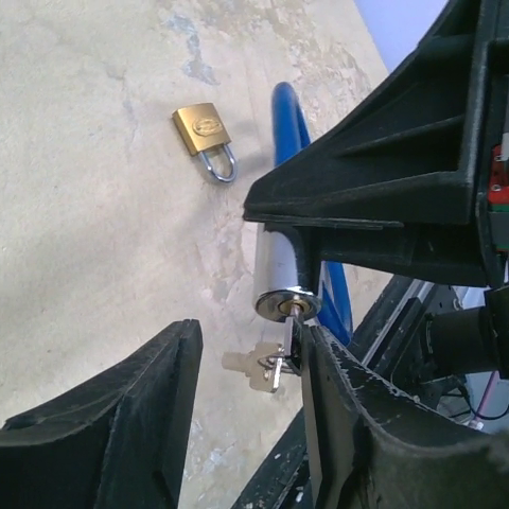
### Which way is the small brass padlock at (198, 124) from the gripper, left or right?
left

### how far do the fingers have to go forward to get to the small brass padlock at (198, 124)
(Unit: millimeters)
194mm

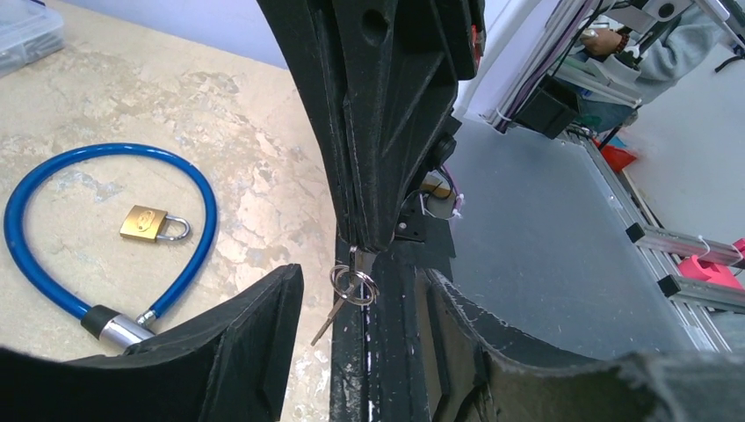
### Which way is the small brass padlock at (143, 226) from the gripper, left or right?
left

### how far do the fingers have to go forward to get to the small brass padlock at (143, 226)
(Unit: millimeters)
157mm

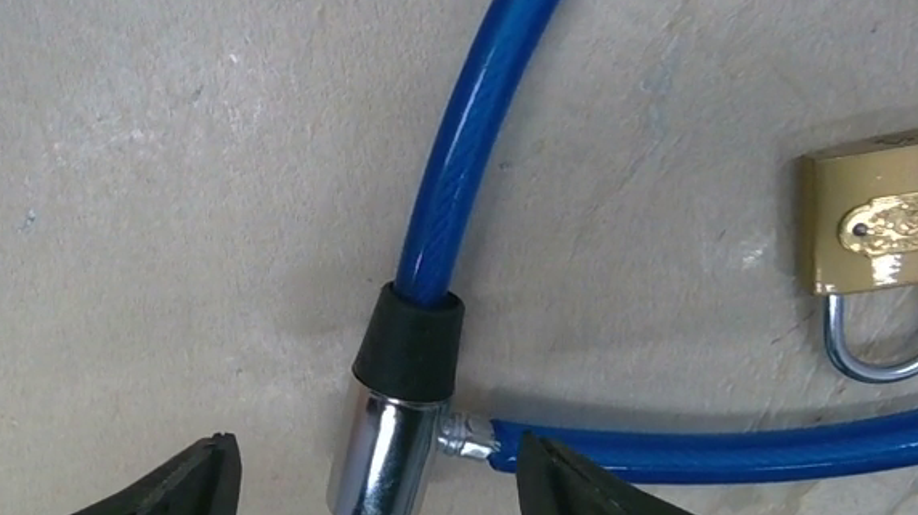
### Which way is the small brass padlock at (902, 188) from the gripper, left or right?
right

### how far do the fingers have to go forward to get to the small brass padlock at (902, 188)
(Unit: millimeters)
34mm

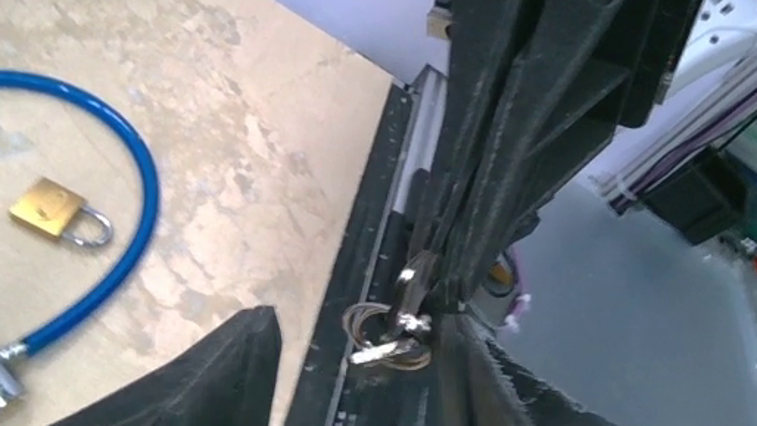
### Which way is the small brass padlock at (49, 207) from the gripper, left or right?
left

### how far do the fingers have to go forward to get to the small brass padlock at (49, 207)
(Unit: millimeters)
199mm

